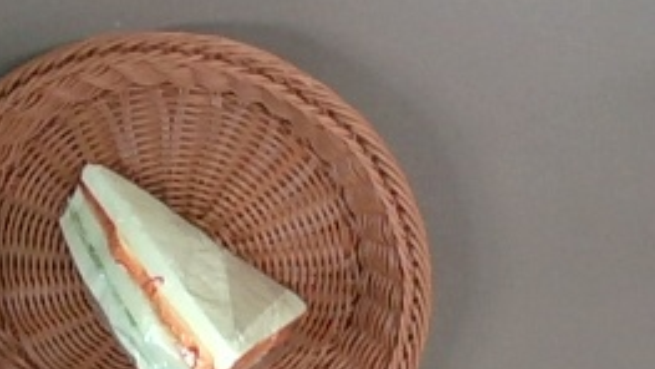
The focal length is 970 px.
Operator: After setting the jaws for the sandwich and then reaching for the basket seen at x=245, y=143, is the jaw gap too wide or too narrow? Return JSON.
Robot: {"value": "too narrow"}
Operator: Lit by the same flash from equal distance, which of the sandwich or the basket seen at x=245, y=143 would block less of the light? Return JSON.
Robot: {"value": "the sandwich"}
